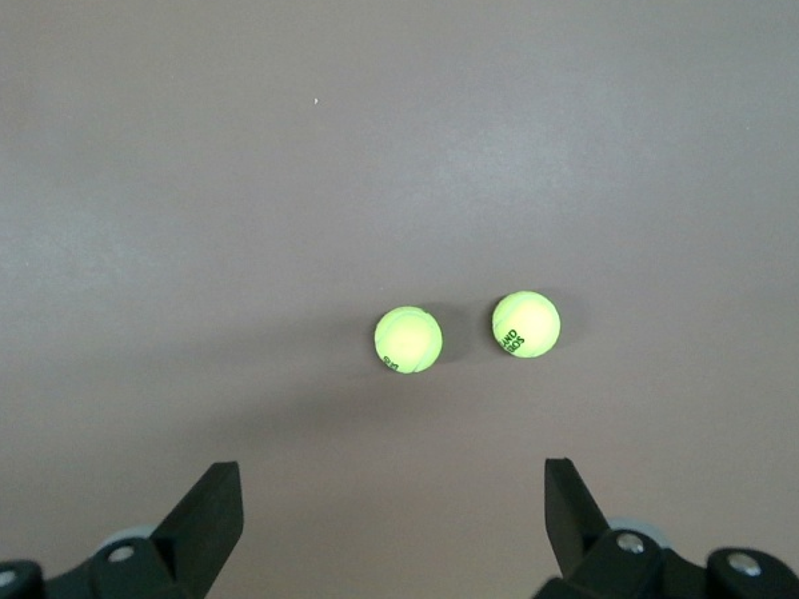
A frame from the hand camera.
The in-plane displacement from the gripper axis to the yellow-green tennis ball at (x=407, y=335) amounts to 0.5 cm to the left and 3.2 cm down.
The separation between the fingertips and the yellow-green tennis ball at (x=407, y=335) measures 33.7 cm.
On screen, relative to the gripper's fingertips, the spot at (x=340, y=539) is lower.
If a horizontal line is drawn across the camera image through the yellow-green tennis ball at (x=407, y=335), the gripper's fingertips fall below it.
